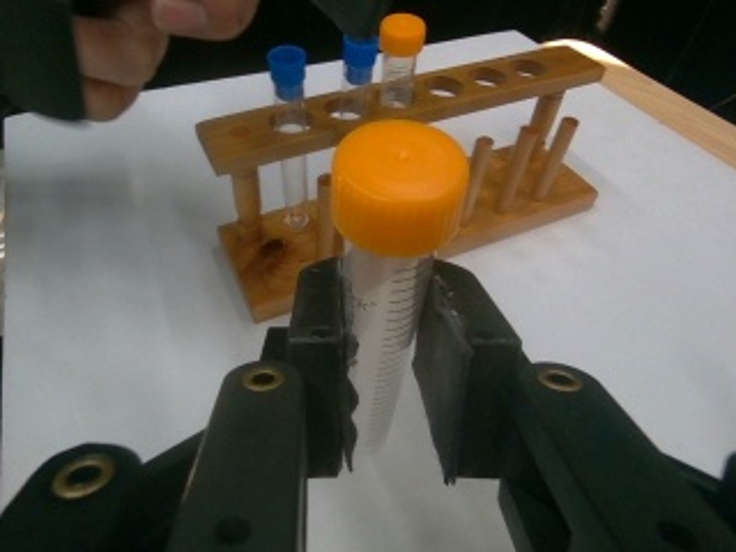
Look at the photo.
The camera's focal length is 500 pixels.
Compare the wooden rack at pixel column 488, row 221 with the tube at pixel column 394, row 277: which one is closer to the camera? the tube
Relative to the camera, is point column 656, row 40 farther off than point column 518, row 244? yes
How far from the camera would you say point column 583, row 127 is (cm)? 42.1 cm
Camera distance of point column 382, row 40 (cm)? 23.5 cm
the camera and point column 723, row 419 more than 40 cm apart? no
